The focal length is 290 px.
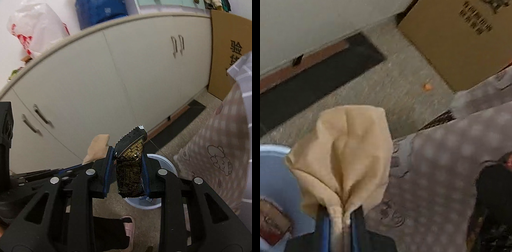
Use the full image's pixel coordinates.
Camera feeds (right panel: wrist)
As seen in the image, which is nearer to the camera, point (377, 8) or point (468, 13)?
point (377, 8)

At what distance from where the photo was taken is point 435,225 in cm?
41.1

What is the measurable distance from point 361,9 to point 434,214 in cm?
70.0

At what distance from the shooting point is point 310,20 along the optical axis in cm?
69.4

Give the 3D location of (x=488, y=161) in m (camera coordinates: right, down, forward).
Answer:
(0.109, 0.036, 0.293)

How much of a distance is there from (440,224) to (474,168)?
0.134 meters

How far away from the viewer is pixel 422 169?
36.0 centimetres

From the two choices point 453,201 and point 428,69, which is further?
point 428,69

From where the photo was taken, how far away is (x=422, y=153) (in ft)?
1.167

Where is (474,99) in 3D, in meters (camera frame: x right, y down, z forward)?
(0.145, -0.044, 0.462)

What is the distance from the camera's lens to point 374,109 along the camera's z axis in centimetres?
13.0

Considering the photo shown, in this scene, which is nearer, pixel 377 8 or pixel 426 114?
pixel 377 8

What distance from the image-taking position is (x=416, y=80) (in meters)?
1.195

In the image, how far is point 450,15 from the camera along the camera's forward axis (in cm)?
112.8

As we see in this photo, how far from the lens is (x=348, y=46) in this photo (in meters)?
1.071

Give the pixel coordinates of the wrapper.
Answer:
(486, 236)

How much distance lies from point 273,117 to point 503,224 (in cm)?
77.1

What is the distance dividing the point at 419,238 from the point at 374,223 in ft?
0.308
